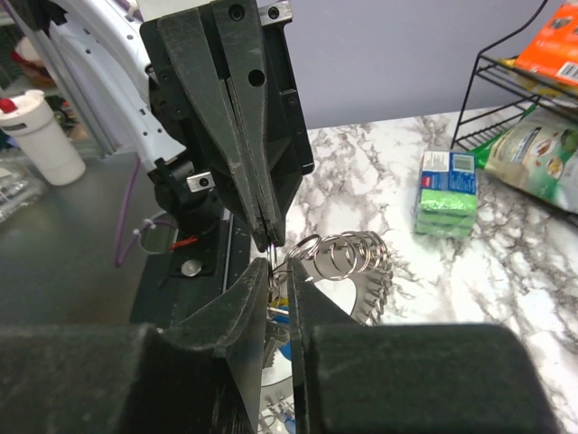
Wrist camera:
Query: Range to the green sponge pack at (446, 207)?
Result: 47.0 cm.
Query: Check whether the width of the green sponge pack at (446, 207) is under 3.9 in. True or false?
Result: True.
